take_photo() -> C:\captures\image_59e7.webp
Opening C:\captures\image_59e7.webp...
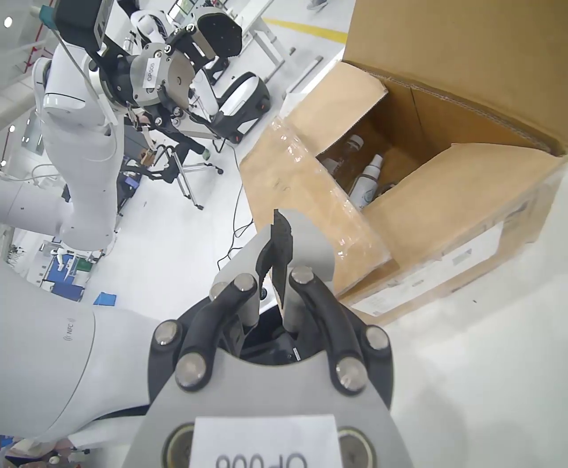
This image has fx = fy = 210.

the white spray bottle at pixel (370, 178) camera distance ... 34.3 centimetres
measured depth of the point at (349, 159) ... 37.3 centimetres
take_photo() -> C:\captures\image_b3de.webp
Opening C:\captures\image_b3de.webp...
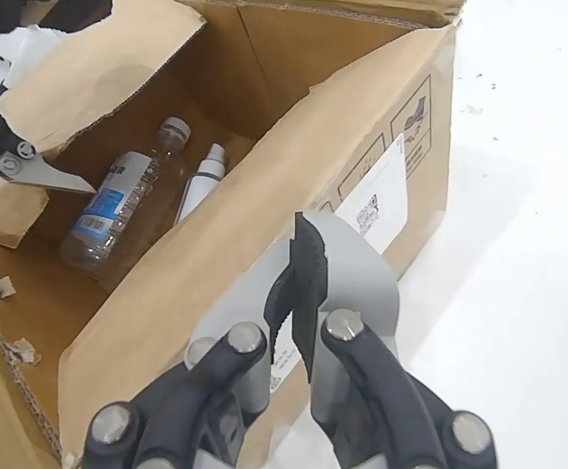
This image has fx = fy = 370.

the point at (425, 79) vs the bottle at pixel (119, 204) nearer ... The point at (425, 79)
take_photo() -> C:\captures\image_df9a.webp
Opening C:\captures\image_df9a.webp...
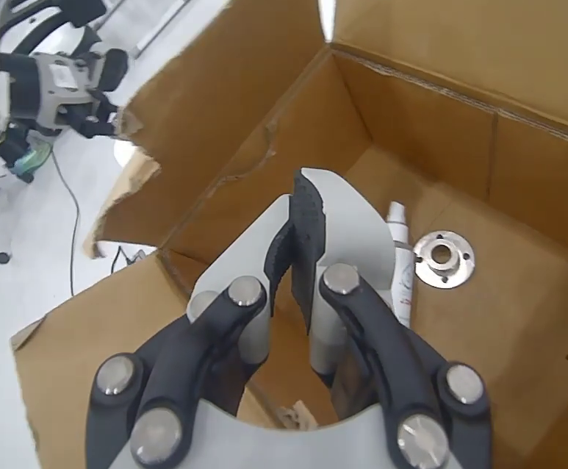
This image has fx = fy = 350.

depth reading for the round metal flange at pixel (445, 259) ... 33.3 centimetres
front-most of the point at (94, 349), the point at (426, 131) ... The point at (94, 349)
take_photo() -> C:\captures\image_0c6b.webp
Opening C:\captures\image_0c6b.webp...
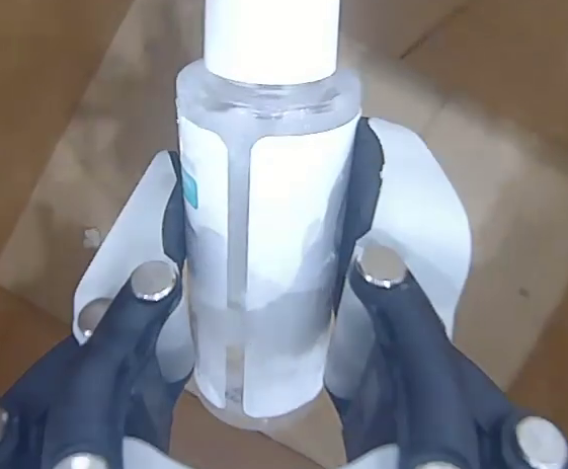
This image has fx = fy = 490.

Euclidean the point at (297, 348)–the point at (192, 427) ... 16.6 centimetres
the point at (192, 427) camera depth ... 26.4 centimetres
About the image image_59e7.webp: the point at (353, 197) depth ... 34.5 centimetres
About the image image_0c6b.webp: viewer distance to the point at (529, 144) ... 26.0 centimetres
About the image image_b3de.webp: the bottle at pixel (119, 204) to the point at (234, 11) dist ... 18.5 centimetres
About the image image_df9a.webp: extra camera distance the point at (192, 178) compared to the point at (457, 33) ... 6.4 centimetres
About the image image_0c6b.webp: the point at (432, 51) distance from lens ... 21.5 centimetres
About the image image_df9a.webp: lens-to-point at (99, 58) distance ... 38.7 centimetres
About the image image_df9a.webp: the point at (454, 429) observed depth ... 6.5 centimetres
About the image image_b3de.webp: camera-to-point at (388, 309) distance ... 9.1 centimetres
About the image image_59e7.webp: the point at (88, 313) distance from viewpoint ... 35.6 centimetres
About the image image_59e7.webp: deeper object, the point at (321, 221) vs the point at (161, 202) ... The point at (161, 202)
